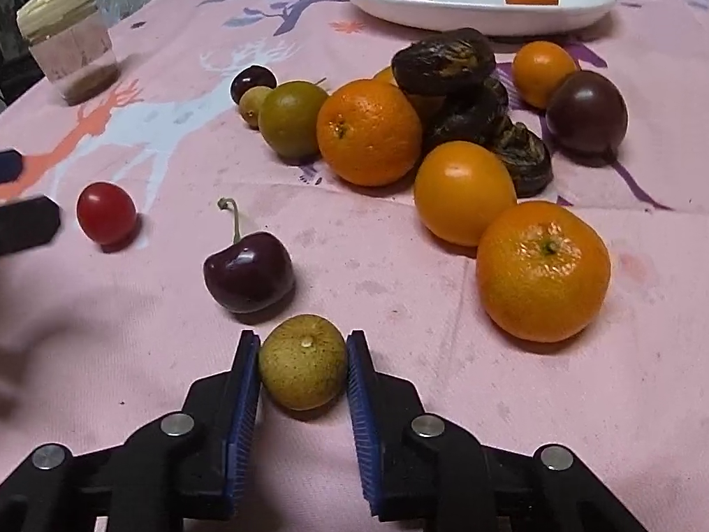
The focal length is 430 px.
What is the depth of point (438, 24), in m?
0.263
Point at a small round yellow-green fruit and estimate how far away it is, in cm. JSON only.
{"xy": [303, 370], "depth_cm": 10.6}
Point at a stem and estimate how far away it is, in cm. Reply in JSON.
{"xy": [233, 208], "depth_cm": 19.3}
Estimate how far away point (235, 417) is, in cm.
8.3
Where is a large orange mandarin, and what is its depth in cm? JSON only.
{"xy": [543, 270], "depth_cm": 10.4}
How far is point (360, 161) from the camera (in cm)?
16.8
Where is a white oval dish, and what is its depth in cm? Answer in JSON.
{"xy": [581, 15], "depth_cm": 22.5}
